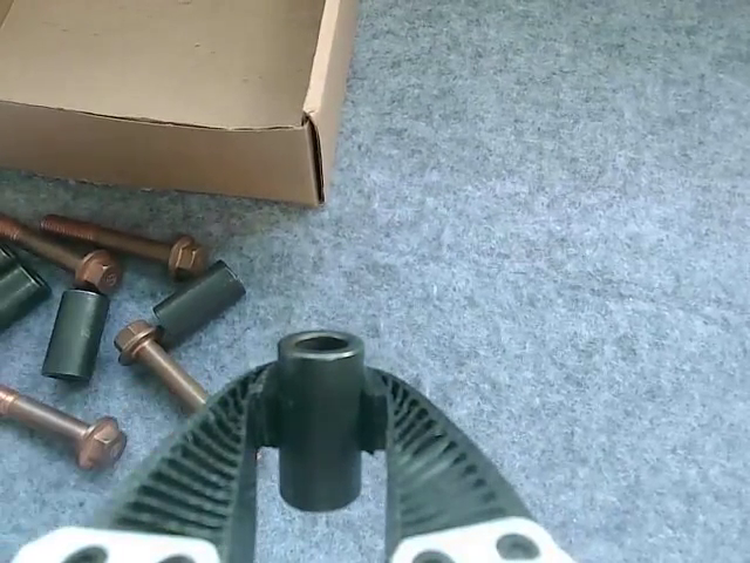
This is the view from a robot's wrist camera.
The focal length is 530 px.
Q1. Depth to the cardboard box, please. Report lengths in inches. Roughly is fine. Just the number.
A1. 8

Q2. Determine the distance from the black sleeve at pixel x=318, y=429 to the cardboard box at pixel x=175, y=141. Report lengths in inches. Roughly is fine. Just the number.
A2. 5

